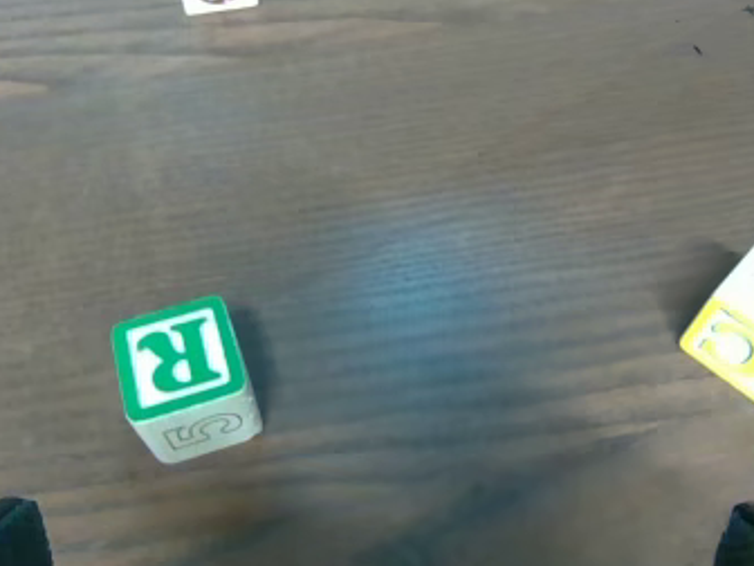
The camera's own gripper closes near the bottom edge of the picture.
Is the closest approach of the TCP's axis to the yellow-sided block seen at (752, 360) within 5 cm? No.
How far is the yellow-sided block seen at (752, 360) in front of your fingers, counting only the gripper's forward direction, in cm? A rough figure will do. Still 10 cm.
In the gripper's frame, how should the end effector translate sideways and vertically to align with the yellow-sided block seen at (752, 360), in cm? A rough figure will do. You'd move 10 cm right and 3 cm down.
